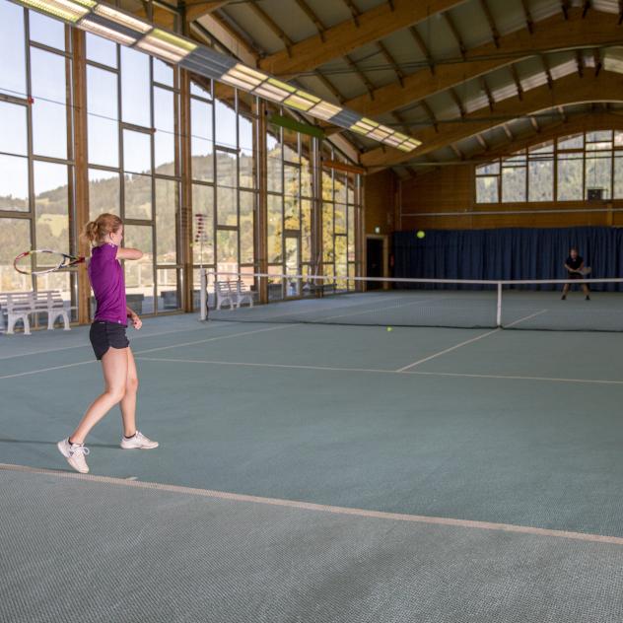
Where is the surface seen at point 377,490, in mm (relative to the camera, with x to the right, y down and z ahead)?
(380, 1036, 4586)

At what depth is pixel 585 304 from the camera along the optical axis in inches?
919

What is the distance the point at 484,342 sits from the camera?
41.9ft

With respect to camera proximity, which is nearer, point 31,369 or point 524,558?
point 524,558

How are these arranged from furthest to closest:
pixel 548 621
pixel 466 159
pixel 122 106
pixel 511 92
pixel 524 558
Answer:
pixel 466 159 → pixel 511 92 → pixel 122 106 → pixel 524 558 → pixel 548 621

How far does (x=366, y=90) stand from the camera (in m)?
24.4

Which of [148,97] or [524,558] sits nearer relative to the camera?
[524,558]

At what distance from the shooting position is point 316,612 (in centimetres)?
293

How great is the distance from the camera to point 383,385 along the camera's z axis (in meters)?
8.47

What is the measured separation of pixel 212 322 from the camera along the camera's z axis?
1738 cm

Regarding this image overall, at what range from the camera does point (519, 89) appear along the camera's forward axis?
27.3 meters

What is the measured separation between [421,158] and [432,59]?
1094 cm

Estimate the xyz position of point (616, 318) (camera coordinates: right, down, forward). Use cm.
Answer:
(681, 17, 1767)

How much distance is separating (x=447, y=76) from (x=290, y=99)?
6.64 metres

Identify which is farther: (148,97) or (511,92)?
(511,92)

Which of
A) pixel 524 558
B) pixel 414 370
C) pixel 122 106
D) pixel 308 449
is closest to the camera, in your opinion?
pixel 524 558

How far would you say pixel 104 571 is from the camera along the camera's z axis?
3307mm

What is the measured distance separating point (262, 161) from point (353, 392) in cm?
1664

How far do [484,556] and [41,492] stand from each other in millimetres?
2515

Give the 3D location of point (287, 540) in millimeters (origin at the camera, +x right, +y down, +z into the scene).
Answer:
(-112, 1059, 3658)

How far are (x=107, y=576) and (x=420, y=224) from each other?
32.8 meters

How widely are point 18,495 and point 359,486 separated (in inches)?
76.2

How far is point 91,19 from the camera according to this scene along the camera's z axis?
12570mm
